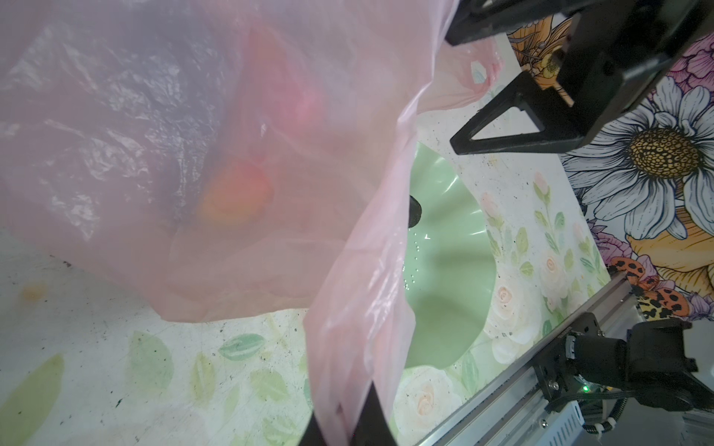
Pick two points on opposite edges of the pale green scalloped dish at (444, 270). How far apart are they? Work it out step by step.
Actual size ≈ 20.1 cm
Edge pixels: (442, 368), (457, 176)
Size in pixels = √((457 - 442)² + (368 - 176)²) = 193 px
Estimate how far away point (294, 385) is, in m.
0.233
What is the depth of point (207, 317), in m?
0.218
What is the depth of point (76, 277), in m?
0.190
